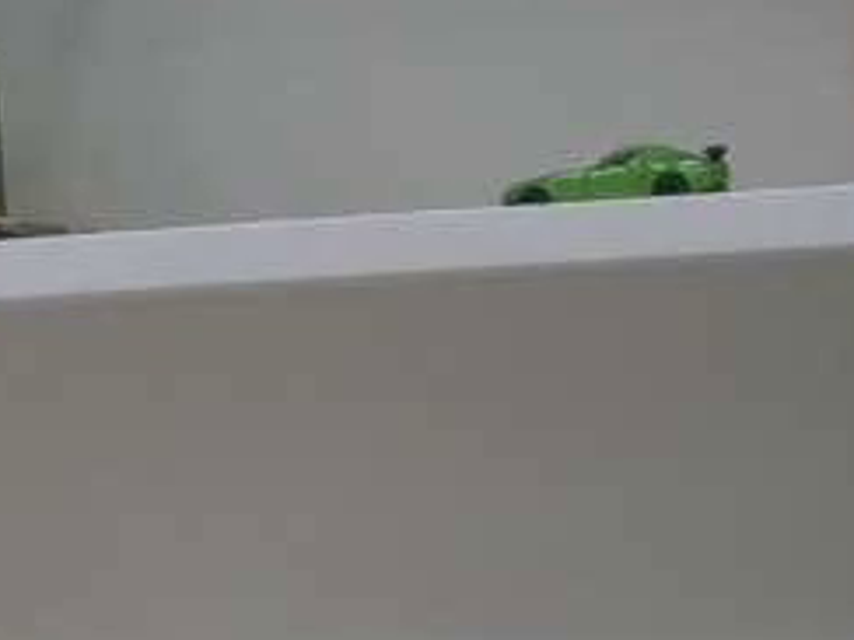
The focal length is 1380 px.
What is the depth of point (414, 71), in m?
0.64
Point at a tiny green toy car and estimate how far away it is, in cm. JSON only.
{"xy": [649, 169], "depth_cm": 49.1}
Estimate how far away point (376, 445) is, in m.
0.67
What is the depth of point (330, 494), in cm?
66.9
